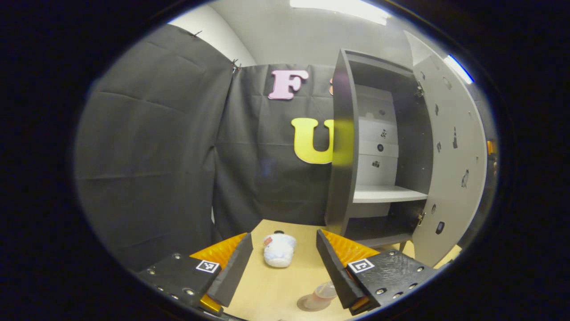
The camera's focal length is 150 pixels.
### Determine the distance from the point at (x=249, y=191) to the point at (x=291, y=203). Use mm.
around 301 millimetres

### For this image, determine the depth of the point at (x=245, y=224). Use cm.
around 91.5 centimetres

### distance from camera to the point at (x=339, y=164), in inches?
around 21.4 inches

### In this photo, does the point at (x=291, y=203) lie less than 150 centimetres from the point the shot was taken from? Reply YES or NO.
YES

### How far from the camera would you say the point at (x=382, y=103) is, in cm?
around 63.7 centimetres

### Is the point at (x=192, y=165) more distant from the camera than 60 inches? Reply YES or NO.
NO

